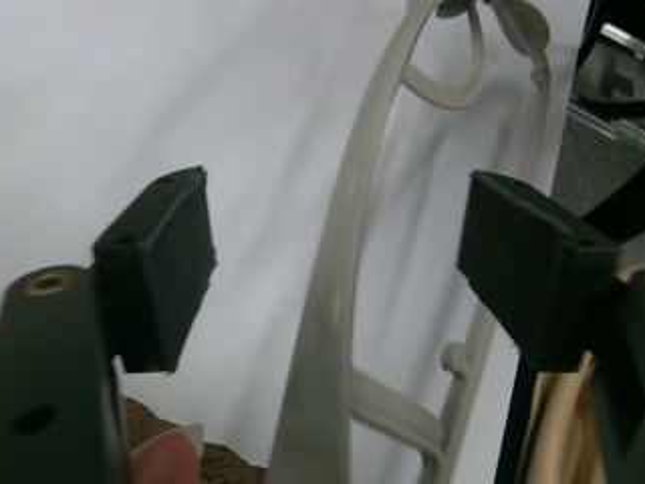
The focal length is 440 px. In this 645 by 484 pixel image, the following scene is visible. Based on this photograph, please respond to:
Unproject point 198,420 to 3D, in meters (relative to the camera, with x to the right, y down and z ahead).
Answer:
(-0.066, 0.095, 0.231)

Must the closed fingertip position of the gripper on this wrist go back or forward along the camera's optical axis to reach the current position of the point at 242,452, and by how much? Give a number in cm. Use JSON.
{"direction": "forward", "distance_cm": 12.4}

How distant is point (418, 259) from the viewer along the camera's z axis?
301 millimetres

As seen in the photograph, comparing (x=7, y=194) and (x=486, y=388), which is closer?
(x=7, y=194)

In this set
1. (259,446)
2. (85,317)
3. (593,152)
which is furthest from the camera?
(593,152)

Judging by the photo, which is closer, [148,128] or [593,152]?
[148,128]

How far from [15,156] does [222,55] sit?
14.9cm

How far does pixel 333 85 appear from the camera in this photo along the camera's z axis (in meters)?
0.329

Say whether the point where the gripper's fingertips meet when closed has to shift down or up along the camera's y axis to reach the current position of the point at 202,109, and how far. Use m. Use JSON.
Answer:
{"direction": "up", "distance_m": 0.084}

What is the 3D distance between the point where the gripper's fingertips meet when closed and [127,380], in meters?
0.177

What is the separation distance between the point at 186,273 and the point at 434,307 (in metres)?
0.227

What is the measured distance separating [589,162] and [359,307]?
1376mm

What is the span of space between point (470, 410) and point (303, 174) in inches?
7.31

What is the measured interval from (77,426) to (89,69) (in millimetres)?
291

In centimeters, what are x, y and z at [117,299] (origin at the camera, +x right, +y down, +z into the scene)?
(-3.7, 1.0, 7.8)

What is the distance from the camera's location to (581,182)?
1.324 metres

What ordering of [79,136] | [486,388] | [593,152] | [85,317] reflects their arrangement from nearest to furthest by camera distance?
[85,317], [79,136], [486,388], [593,152]

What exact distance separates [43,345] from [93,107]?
254mm

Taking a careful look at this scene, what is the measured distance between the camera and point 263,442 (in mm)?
236

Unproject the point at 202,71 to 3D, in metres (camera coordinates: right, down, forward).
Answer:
(-0.083, -0.118, 0.301)

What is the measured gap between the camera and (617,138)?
1.431 meters

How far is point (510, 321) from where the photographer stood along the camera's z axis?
0.316 ft

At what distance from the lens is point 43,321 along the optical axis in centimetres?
6.6

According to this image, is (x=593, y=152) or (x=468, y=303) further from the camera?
(x=593, y=152)

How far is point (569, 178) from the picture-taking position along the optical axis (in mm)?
1316

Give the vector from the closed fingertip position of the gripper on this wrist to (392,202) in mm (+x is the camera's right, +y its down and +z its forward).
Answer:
(47, -23, 202)

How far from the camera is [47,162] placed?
252mm
